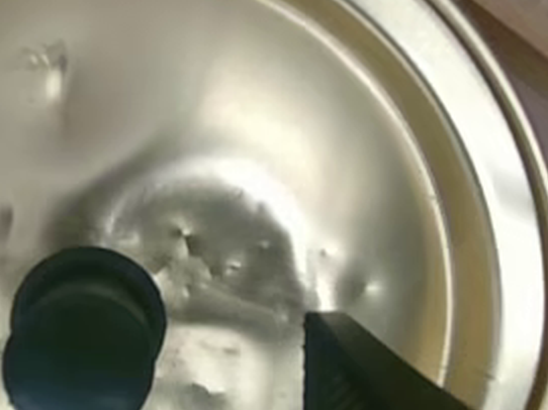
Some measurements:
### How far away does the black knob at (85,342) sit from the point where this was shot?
Roughly 116 millimeters from the viewpoint.

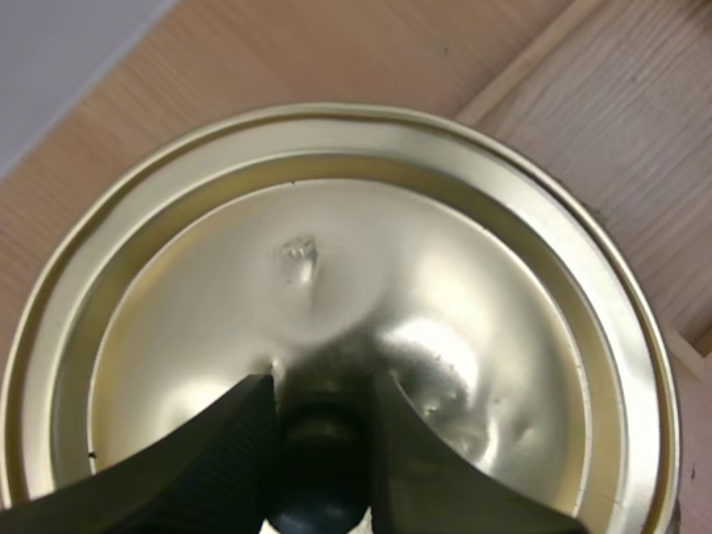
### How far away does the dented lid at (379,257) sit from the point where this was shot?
Roughly 147 millimeters from the viewpoint.

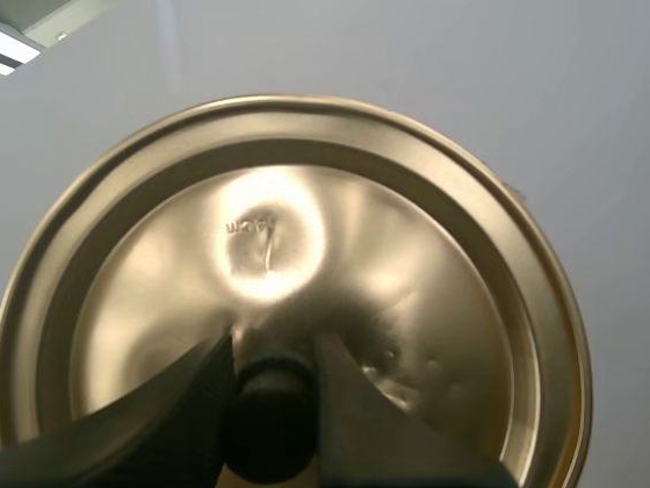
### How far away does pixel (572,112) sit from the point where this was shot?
Roughly 368 millimeters from the viewpoint.

